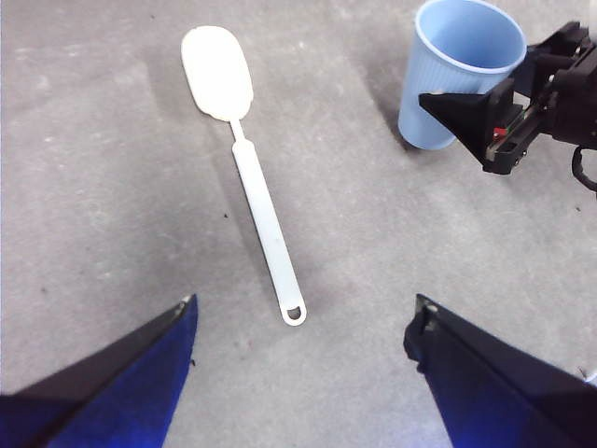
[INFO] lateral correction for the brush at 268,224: left
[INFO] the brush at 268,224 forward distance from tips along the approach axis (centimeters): 23.1
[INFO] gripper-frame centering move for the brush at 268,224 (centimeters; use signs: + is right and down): -3.3, 5.5
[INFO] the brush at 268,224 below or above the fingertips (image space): above
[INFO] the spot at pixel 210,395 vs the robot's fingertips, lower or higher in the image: lower
